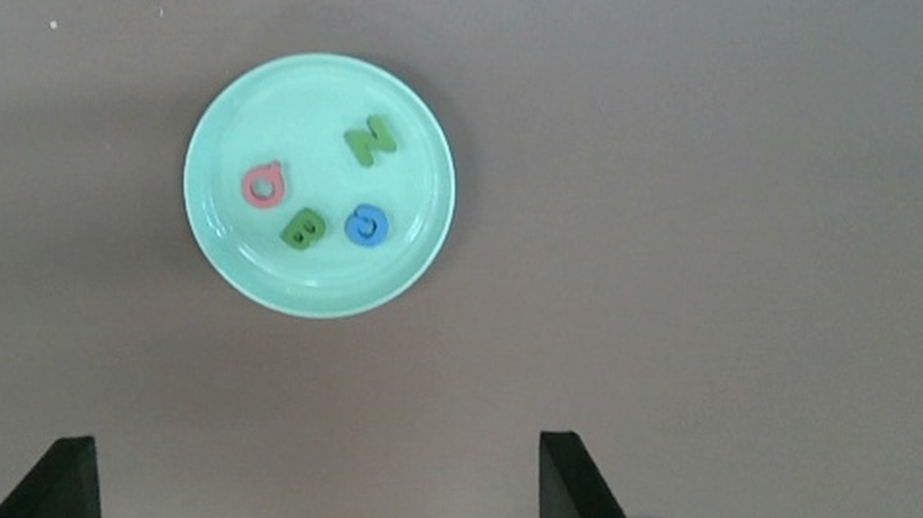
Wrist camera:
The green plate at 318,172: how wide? 19.6 cm
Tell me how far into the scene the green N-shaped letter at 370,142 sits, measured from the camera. 55.6 cm
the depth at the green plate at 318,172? 56.7 cm
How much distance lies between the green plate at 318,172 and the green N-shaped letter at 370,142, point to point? 4.7 cm
